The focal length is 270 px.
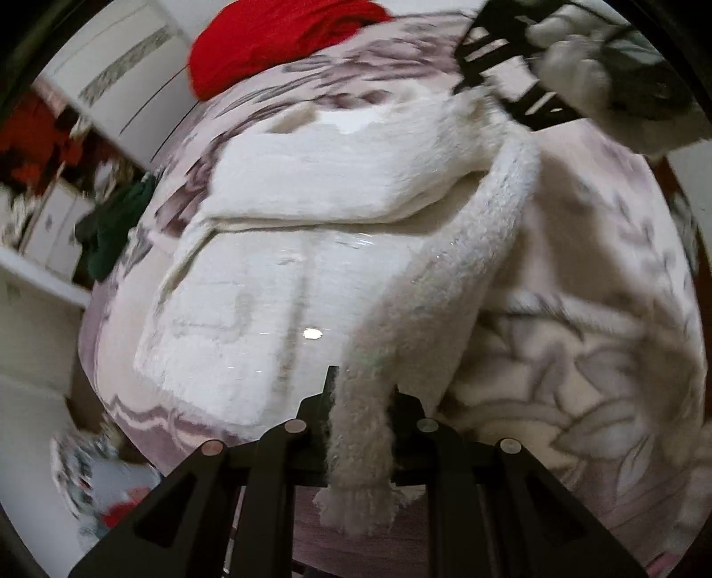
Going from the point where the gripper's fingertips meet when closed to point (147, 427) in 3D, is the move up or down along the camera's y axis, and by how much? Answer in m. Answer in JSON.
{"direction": "down", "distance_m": 0.140}

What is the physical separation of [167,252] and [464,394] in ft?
1.696

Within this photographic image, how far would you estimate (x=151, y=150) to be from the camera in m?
1.042

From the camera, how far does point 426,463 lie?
0.066 m

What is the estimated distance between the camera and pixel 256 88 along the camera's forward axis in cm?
61.4

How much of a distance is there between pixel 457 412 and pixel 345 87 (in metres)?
0.611

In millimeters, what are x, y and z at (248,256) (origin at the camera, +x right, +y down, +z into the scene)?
(-111, -51, 278)

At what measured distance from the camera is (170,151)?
0.688m

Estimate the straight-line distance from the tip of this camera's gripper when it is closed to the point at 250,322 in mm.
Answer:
149

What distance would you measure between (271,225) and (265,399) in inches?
6.95

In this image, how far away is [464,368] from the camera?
6.83 inches

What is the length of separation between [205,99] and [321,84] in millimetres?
740

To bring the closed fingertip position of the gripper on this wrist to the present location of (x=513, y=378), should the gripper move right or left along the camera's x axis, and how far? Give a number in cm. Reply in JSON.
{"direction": "right", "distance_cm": 11.2}

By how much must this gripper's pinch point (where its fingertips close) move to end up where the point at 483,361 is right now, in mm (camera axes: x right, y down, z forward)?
(92, 5, 42)

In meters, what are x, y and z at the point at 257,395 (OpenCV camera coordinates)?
(-0.080, 0.078, 0.215)

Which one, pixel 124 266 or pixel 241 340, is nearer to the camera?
pixel 241 340

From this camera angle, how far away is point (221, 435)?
0.748 ft

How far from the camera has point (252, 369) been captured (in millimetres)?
226

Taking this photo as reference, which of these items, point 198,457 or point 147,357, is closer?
point 198,457

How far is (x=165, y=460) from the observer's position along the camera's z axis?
25.2 centimetres

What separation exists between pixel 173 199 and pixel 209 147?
0.165 metres

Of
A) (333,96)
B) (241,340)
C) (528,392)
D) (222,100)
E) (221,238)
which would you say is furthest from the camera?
(222,100)

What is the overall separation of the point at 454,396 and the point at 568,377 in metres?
0.088

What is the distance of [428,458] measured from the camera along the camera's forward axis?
0.067 meters

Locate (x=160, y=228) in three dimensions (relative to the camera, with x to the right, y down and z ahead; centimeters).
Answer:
(-41.5, -16.4, 47.7)

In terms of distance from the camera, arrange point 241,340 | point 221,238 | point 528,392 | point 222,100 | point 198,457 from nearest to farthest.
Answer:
point 198,457
point 528,392
point 241,340
point 221,238
point 222,100

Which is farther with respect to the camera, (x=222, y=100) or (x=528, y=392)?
(x=222, y=100)
